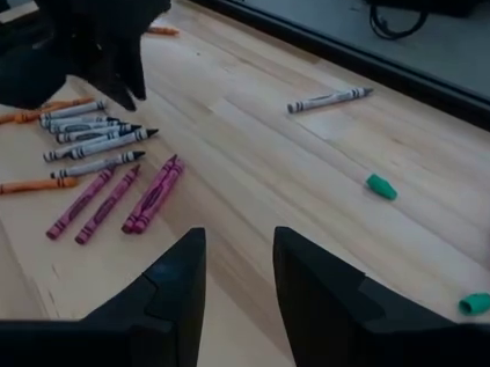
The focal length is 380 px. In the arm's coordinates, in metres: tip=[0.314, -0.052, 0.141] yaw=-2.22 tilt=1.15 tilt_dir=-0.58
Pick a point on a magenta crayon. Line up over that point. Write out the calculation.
Magenta crayon: pixel (159, 193)
Spot straight below the gripper: below the picture
Offset right in the picture: about -0.071 m
Offset up in the picture: about 0.156 m
Picture right, in the arm's axes = (cos(yaw), sin(yaw)) = (cos(-2.22), sin(-2.22)) = (-0.605, -0.797)
Picture up, in the arm's axes = (-sin(yaw), cos(yaw)) = (0.797, -0.605)
Move = offset right * picture right + offset up * picture up = -0.071 * (-0.605, -0.797) + 0.156 * (0.797, -0.605) = (0.167, -0.038) m
New position = tip + move = (0.314, -0.052) + (0.167, -0.038) = (0.481, -0.090) m
Length of the move = sqrt(0.167^2 + (-0.038)^2) = 0.171 m
Lined up already (within 0.02 m)? 0.171 >= 0.02, so no
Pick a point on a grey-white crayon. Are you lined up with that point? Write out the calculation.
Grey-white crayon: pixel (357, 93)
Spot straight below the gripper: below the picture
Offset right in the picture: about 0.127 m
Offset up in the picture: about 0.271 m
Picture right, in the arm's axes = (cos(yaw), sin(yaw)) = (cos(-2.22), sin(-2.22)) = (-0.605, -0.797)
Picture up, in the arm's axes = (-sin(yaw), cos(yaw)) = (0.797, -0.605)
Move = offset right * picture right + offset up * picture up = 0.127 * (-0.605, -0.797) + 0.271 * (0.797, -0.605) = (0.139, -0.265) m
New position = tip + move = (0.314, -0.052) + (0.139, -0.265) = (0.453, -0.317) m
Length of the move = sqrt(0.139^2 + (-0.265)^2) = 0.299 m
Lined up (within 0.02 m)? 0.299 >= 0.02, so no
